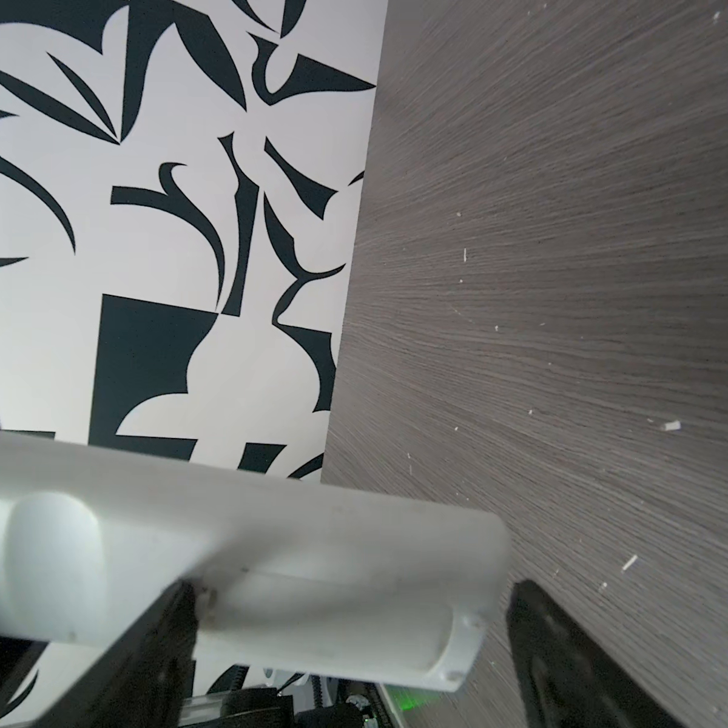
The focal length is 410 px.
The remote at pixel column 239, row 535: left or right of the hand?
Left, as far as I can tell.
